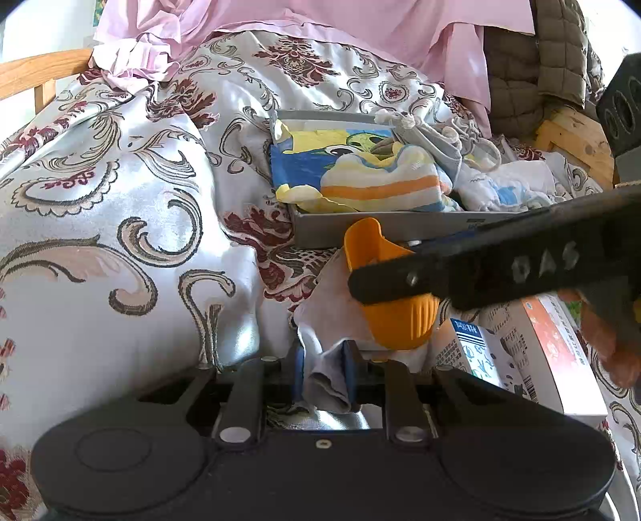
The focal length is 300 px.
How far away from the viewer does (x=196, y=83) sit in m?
0.359

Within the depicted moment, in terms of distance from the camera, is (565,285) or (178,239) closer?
(565,285)

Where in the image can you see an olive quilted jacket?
[537,60]

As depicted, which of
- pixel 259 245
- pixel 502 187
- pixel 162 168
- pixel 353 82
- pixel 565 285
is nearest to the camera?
pixel 565 285

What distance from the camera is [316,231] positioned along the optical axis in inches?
8.88

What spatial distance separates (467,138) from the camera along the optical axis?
10.24 inches

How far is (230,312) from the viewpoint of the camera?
0.135m

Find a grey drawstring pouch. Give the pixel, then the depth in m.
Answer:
(432, 136), 0.236 m

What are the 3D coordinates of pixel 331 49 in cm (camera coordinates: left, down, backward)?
(-1.5, -47.7, -49.5)

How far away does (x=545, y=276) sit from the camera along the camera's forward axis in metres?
0.071

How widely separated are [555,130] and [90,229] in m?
0.925

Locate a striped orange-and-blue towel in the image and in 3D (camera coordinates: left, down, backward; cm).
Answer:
[380,184], at (-4.6, -7.6, -23.7)

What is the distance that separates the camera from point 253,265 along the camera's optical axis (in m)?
0.189

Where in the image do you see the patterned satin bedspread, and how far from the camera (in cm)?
(132, 188), 14.7 cm

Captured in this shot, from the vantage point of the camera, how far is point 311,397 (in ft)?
0.406

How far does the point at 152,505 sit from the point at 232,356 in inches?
3.58

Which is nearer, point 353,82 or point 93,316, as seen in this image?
point 93,316

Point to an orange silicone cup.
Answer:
(399,324)

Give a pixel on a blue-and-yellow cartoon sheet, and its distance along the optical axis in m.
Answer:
(304,168), 0.274 m

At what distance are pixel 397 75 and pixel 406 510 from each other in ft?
2.264

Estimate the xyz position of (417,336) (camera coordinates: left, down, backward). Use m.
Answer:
(-0.051, 0.032, -0.159)

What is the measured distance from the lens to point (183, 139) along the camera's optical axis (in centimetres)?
22.1

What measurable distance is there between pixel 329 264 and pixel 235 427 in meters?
0.160
